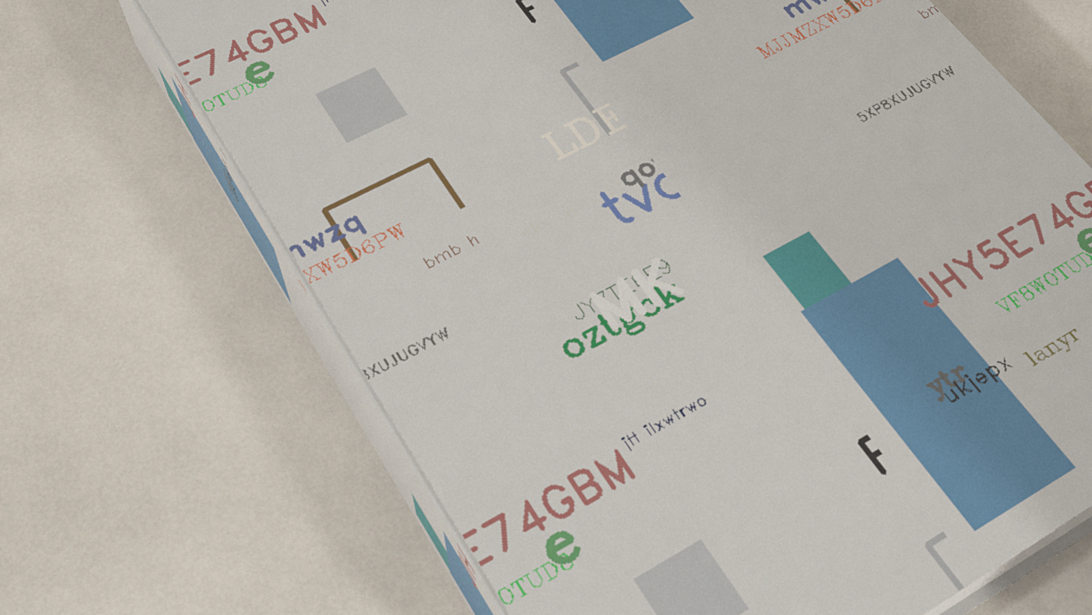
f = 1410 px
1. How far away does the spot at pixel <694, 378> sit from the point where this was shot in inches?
approximately 8.3 inches
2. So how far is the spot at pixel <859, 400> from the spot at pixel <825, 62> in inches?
approximately 2.5 inches
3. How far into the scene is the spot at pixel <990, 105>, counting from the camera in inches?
approximately 9.4 inches
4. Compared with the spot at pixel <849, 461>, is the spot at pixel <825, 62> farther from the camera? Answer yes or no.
yes
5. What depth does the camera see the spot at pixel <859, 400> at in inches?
approximately 8.3 inches
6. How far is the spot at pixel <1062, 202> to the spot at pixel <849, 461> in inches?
approximately 2.4 inches
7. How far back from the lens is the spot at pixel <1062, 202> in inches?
approximately 9.0 inches
